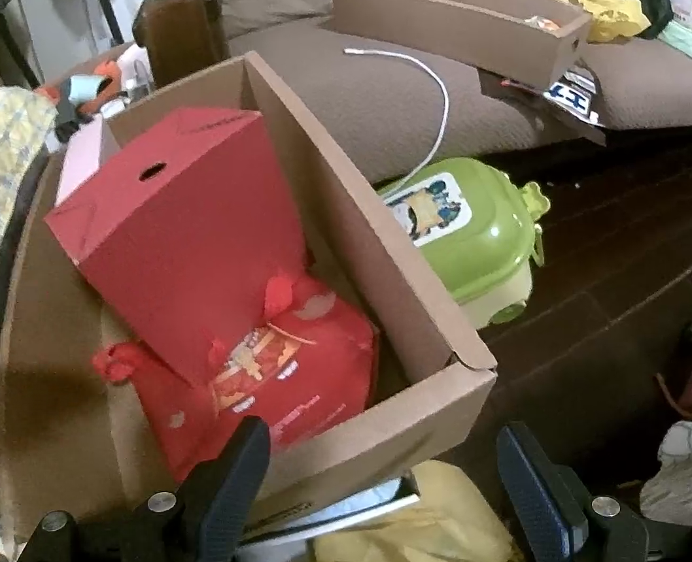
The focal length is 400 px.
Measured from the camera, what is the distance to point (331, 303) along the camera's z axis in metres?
0.249

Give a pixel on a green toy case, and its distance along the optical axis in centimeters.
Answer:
[473,229], 43.6 centimeters

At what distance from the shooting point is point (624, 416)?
58.3 centimetres

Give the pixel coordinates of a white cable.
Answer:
(445, 110)

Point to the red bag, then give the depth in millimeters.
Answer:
(276, 379), 220 millimeters

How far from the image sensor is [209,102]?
1.208ft

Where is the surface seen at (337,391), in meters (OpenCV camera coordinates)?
(-0.005, 0.057, 0.205)

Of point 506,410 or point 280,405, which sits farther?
point 506,410

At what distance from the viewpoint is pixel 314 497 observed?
0.477 feet

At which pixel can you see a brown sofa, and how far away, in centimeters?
(328, 53), 53.4 centimeters

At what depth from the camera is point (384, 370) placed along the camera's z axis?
22.6 cm

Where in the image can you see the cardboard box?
[367, 248]

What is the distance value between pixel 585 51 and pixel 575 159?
0.271 m

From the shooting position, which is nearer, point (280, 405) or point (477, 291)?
point (280, 405)

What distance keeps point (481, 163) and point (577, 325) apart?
0.418m

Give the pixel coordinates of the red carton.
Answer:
[184, 236]

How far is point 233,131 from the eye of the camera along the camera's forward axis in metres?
0.179

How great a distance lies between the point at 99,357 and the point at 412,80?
0.473 metres

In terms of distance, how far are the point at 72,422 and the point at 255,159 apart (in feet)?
0.660

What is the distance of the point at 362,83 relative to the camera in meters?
0.482

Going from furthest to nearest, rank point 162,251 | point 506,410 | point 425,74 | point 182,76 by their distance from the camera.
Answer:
point 506,410, point 425,74, point 182,76, point 162,251

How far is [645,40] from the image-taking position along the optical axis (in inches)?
25.10

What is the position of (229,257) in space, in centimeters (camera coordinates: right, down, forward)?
(-6.2, -1.3, 21.0)
